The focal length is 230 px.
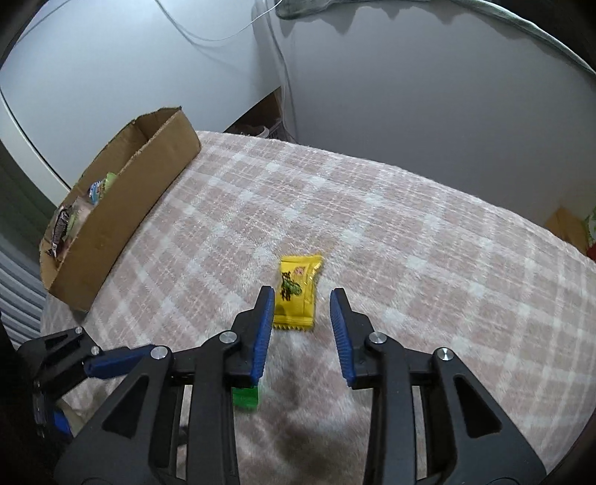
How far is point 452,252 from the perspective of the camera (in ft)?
0.433

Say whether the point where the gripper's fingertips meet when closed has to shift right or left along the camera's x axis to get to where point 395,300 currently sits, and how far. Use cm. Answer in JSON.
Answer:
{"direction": "right", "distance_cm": 5.6}

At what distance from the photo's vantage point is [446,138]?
1.531 feet

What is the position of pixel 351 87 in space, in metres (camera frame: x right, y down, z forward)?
(0.137, -0.397, 0.507)

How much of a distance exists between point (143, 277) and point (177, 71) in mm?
425

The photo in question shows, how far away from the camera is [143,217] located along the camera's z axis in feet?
0.689

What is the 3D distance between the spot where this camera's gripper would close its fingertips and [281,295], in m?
0.014

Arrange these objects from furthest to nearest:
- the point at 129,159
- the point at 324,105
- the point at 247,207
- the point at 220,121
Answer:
the point at 324,105, the point at 220,121, the point at 129,159, the point at 247,207

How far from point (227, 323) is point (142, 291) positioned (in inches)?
3.74

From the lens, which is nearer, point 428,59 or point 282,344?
point 282,344

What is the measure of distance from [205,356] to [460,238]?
0.166m

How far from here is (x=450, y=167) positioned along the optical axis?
0.526 m

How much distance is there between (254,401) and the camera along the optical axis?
0.352 feet

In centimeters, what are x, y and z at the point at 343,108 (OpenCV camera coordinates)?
(12.5, -36.9, 58.1)

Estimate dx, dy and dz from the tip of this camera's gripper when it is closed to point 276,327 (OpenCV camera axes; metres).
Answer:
(-0.015, 0.018, 0.002)

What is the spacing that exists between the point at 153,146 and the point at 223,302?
172 millimetres

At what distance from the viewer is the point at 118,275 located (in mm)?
181

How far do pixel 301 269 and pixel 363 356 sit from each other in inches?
2.94

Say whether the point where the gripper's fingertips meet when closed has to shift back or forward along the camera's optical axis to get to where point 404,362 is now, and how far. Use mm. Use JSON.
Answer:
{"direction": "back", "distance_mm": 68}

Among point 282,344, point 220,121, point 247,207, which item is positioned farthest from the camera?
point 220,121

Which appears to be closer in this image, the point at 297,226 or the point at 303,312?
the point at 303,312

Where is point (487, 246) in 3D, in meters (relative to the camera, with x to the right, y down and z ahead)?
(0.137, 0.007, 0.127)

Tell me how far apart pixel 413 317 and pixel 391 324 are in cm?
1.4

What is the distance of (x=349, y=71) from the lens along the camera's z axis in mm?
469

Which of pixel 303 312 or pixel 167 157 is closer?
pixel 303 312

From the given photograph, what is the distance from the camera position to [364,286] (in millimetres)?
135

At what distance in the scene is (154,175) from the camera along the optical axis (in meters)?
0.203
